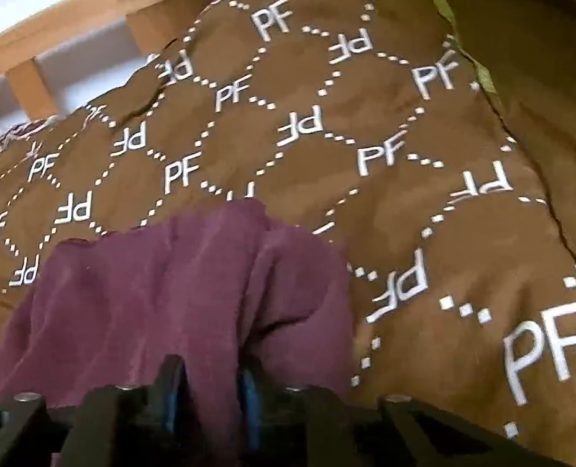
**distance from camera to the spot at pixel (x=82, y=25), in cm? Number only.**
52.1

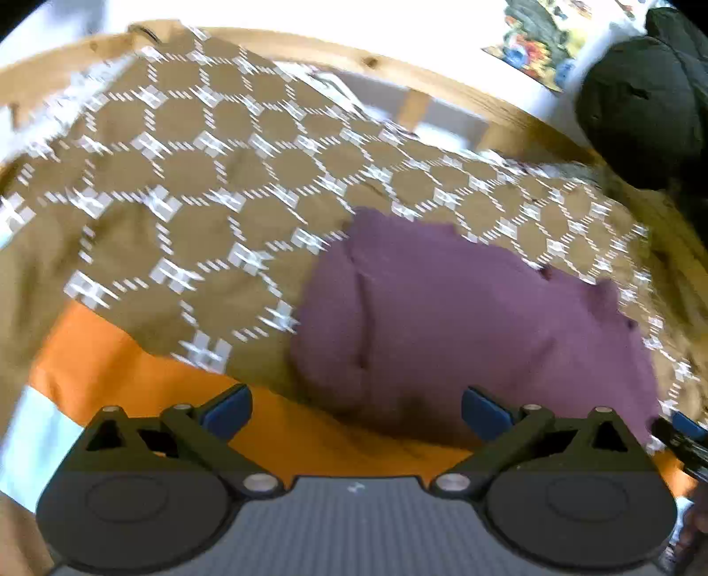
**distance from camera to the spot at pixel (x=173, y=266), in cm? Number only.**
23.3

